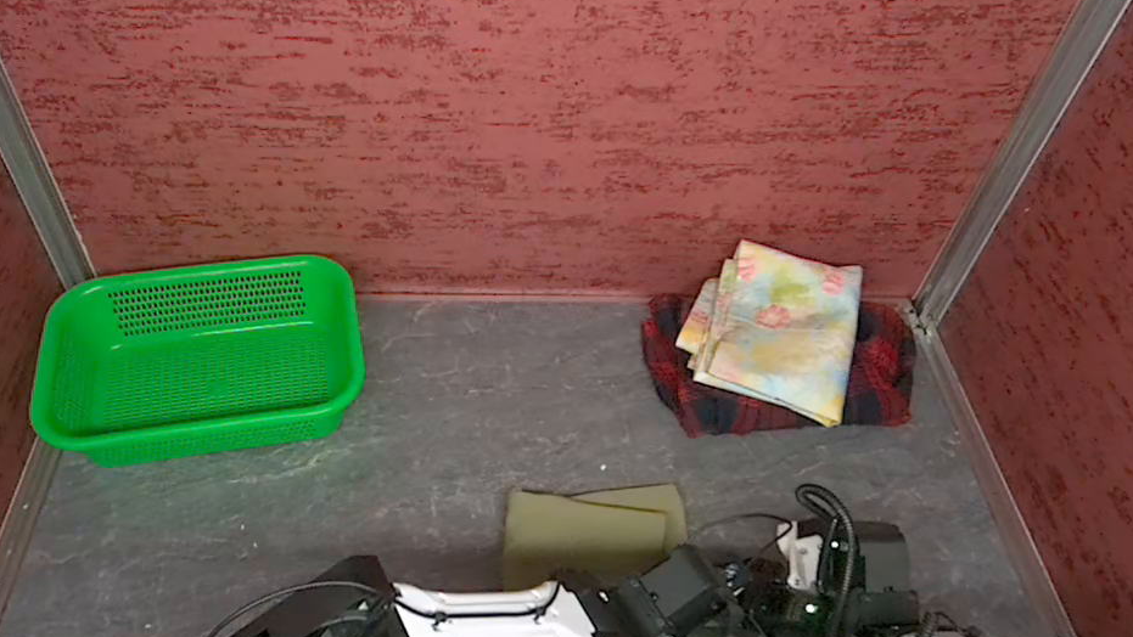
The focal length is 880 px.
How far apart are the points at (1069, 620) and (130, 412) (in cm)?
113.3
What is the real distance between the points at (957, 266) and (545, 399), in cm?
59.4
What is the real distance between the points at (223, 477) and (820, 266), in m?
0.80
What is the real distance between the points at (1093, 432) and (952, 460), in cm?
15.5
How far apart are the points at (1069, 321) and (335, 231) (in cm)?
89.1
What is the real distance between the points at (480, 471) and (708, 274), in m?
0.43
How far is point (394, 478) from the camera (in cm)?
105.3
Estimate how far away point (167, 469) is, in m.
1.05
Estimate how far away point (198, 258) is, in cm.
121.6
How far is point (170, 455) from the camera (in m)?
1.03
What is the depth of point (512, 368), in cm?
116.6
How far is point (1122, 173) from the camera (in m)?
0.92
